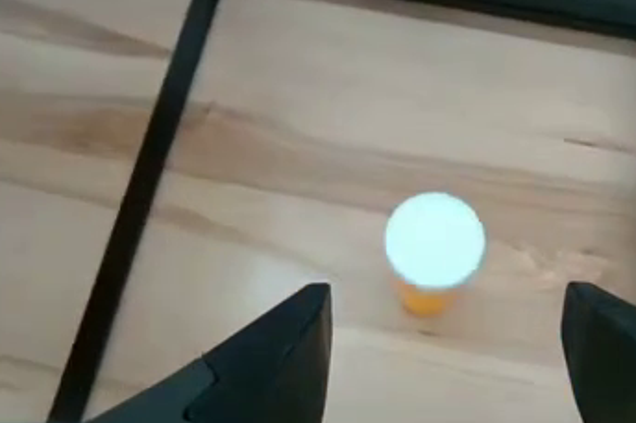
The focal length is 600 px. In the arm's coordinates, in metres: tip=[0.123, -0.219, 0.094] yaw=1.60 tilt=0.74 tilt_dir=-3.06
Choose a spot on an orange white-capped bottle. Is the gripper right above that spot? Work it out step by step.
Orange white-capped bottle: at (433, 239)
Spot straight below the gripper: (438, 372)
Offset right in the picture ≈ -0.002 m
Offset up in the picture ≈ 0.029 m
Picture right, in the arm's axes = (cos(yaw), sin(yaw)) = (cos(1.60), sin(1.60)) = (-0.029, 1.000)
Picture up, in the arm's axes = (-sin(yaw), cos(yaw)) = (-1.000, -0.029)
Move = offset right × picture right + offset up × picture up = -0.002 × (-0.029, 1.000) + 0.029 × (-1.000, -0.029) = (-0.029, -0.003) m
Target = tip + move = (0.123, -0.219) + (-0.029, -0.003) = (0.094, -0.222) m
Length of the move = √((-0.029)² + (-0.003)²) = 0.029 m
Lined up (within 0.02 m)? 0.029 ≥ 0.02, so no
